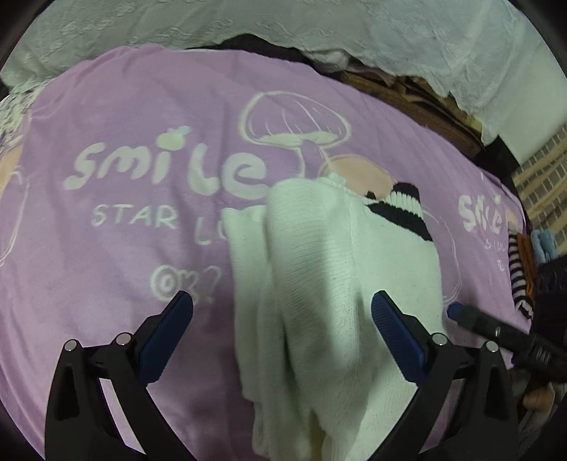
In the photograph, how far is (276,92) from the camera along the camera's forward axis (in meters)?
0.282

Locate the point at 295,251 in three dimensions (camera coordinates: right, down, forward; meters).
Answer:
(0.008, 0.010, 0.122)

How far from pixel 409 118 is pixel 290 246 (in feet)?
1.397

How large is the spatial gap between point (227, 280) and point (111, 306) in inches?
3.66

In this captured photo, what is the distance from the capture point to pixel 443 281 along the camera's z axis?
0.704 feet

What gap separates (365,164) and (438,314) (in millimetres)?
216

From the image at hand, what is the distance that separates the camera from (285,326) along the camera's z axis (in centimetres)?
12.7

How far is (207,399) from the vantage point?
0.109 m

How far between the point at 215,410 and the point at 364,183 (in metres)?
0.283

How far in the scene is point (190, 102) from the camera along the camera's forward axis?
0.225m

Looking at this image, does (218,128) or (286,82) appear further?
(286,82)

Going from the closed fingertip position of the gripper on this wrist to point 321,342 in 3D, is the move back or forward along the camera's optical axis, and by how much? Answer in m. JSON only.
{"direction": "back", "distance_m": 0.021}

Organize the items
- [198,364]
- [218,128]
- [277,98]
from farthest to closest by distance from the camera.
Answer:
[277,98] → [218,128] → [198,364]

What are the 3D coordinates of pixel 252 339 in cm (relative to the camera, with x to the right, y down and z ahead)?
(-1.9, 7.1, 13.3)

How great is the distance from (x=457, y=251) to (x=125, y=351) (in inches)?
15.42

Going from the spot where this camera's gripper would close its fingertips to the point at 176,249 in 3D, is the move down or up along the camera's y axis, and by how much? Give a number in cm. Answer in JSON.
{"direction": "up", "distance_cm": 2.2}

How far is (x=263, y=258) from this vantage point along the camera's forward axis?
149mm

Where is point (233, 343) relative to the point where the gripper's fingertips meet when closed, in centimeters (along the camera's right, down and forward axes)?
(-3.3, 4.2, 0.5)

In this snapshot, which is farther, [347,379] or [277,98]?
[277,98]

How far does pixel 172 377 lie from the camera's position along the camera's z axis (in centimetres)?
10.8

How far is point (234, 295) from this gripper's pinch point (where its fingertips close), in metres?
0.042

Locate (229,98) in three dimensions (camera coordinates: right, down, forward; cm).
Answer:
(-7.1, -18.5, 25.2)

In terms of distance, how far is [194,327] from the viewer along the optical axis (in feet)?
0.433

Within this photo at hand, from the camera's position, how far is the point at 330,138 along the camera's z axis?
278 millimetres

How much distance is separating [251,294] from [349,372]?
0.265ft

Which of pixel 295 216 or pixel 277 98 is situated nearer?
pixel 295 216

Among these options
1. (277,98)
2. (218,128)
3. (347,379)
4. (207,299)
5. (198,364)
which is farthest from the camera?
(277,98)
